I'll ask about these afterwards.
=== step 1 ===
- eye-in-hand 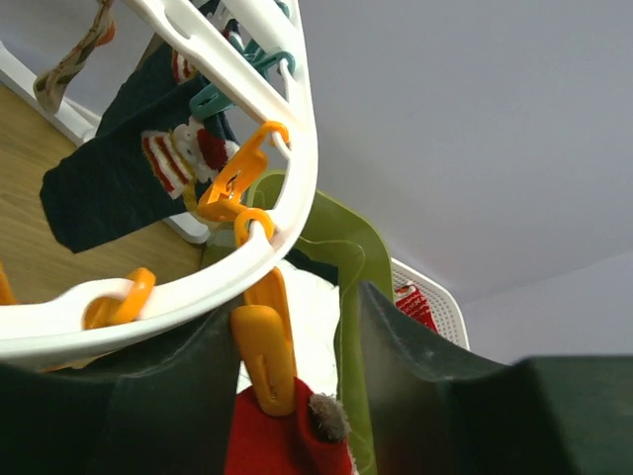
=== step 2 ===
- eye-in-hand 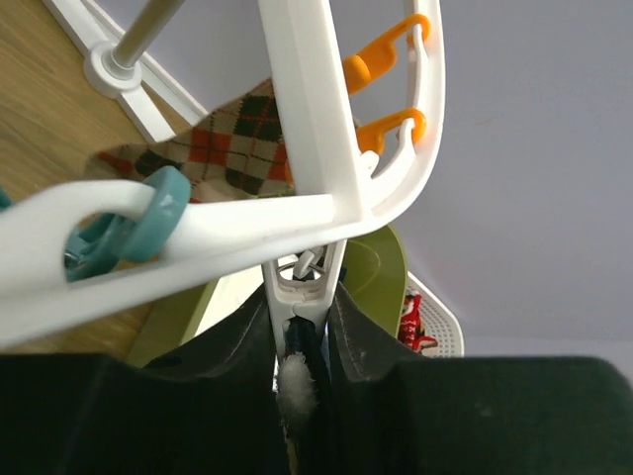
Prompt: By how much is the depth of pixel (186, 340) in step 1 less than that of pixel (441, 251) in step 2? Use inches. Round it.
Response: 22 in

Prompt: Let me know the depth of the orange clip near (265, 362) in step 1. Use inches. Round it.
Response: 5 in

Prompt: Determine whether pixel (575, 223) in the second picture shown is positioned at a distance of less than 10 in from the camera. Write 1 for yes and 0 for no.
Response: 0

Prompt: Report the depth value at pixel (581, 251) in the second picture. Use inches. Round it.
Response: 22 in

